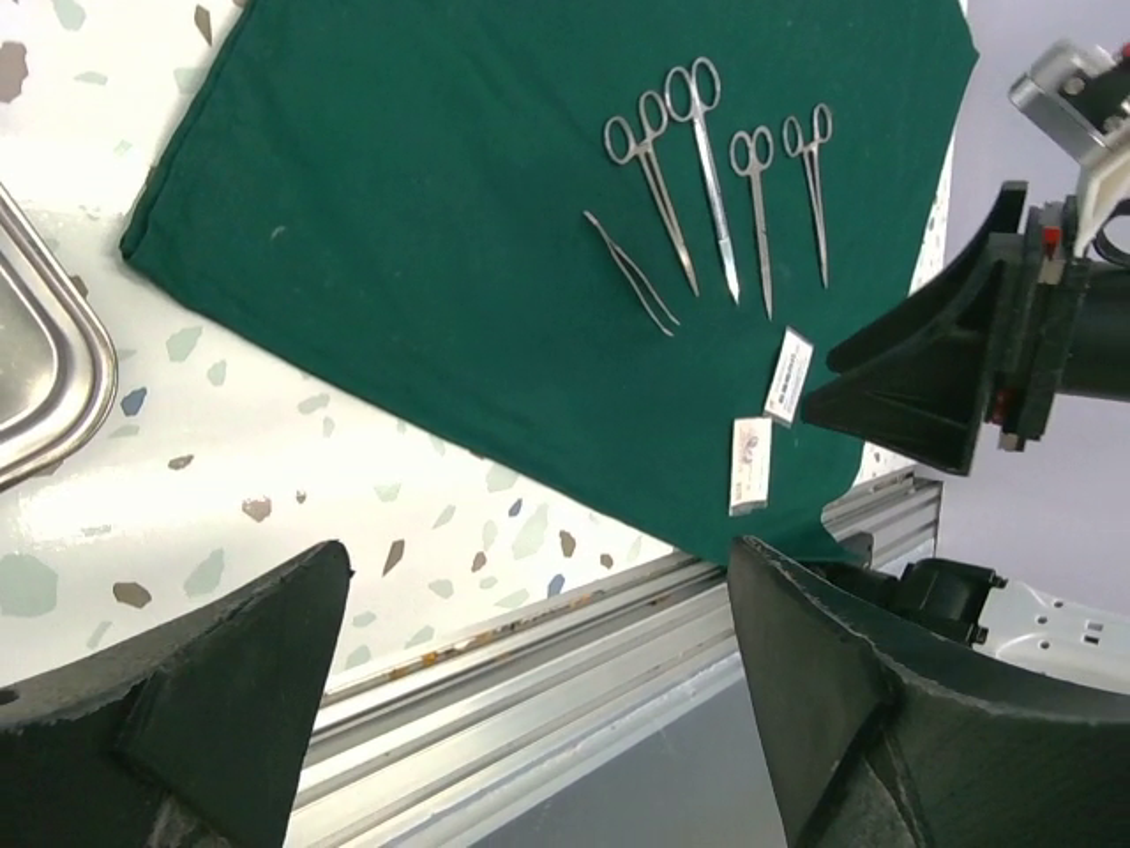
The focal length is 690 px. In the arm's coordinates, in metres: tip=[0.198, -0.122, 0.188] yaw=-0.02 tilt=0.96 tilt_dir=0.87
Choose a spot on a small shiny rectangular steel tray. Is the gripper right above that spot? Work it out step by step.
Small shiny rectangular steel tray: at (57, 352)
Where the gripper would land: (257, 438)
Offset right in the picture ≈ -0.064 m
Offset up in the picture ≈ 0.037 m
Picture right, in the arm's axes = (cos(yaw), sin(yaw)) = (cos(-0.02), sin(-0.02)) = (1.000, -0.020)
Picture up, in the arm's axes = (-sin(yaw), cos(yaw)) = (0.020, 1.000)
Move = offset right × picture right + offset up × picture up = -0.064 × (1.000, -0.020) + 0.037 × (0.020, 1.000) = (-0.063, 0.038) m
New position = tip + move = (0.198, -0.122) + (-0.063, 0.038) = (0.135, -0.084) m
Distance to move = √((-0.063)² + 0.038²) = 0.074 m
Lined up (within 0.02 m)? 0.074 ≥ 0.02, so no
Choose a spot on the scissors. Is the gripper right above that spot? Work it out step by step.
Scissors: at (684, 78)
Where the gripper would land: (257, 438)
Offset right in the picture ≈ 0.261 m
Offset up in the picture ≈ 0.197 m
Picture right, in the arm's axes = (cos(yaw), sin(yaw)) = (cos(-0.02), sin(-0.02)) = (1.000, -0.020)
Picture up, in the arm's axes = (-sin(yaw), cos(yaw)) = (0.020, 1.000)
Move = offset right × picture right + offset up × picture up = 0.261 × (1.000, -0.020) + 0.197 × (0.020, 1.000) = (0.265, 0.192) m
New position = tip + move = (0.198, -0.122) + (0.265, 0.192) = (0.463, 0.070) m
Distance to move = √(0.265² + 0.192²) = 0.327 m
Lined up (within 0.02 m)? 0.327 ≥ 0.02, so no
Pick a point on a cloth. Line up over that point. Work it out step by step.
Cloth: at (371, 186)
Where the gripper would land: (257, 438)
Offset right in the picture ≈ 0.052 m
Offset up in the picture ≈ 0.105 m
Picture right, in the arm's axes = (cos(yaw), sin(yaw)) = (cos(-0.02), sin(-0.02)) = (1.000, -0.020)
Picture up, in the arm's axes = (-sin(yaw), cos(yaw)) = (0.020, 1.000)
Move = offset right × picture right + offset up × picture up = 0.052 × (1.000, -0.020) + 0.105 × (0.020, 1.000) = (0.054, 0.104) m
New position = tip + move = (0.198, -0.122) + (0.054, 0.104) = (0.252, -0.018) m
Distance to move = √(0.054² + 0.104²) = 0.117 m
Lined up before the move (within 0.02 m)? 0.117 ≥ 0.02, so no
